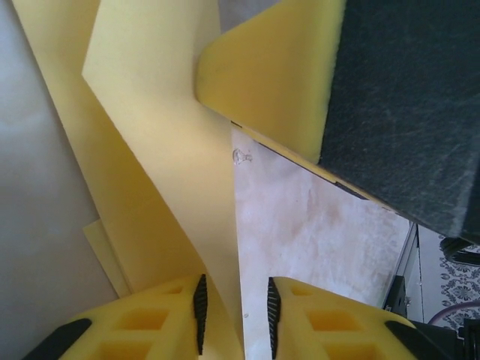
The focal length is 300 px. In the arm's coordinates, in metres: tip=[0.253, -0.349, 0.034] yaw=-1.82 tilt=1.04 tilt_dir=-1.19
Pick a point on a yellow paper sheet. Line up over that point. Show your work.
Yellow paper sheet: at (154, 250)
Where the gripper would land: (225, 287)
Offset right in the image ≈ -0.023 m
Offset up in the image ≈ 0.014 m
Image right, in the arm's axes = (cos(yaw), sin(yaw)) = (cos(-1.82), sin(-1.82)) = (-0.247, -0.969)
Image up, in the arm's axes = (-sin(yaw), cos(yaw)) = (0.969, -0.247)
Move = offset right · image right + offset up · image up = -0.023 · (-0.247, -0.969) + 0.014 · (0.969, -0.247) = (0.019, 0.019) m
New position = tip + move = (0.253, -0.349) + (0.019, 0.019) = (0.272, -0.330) m
Length of the move = √(0.019² + 0.019²) = 0.027 m
Lined up before the move (within 0.02 m)? 0.027 ≥ 0.02, so no
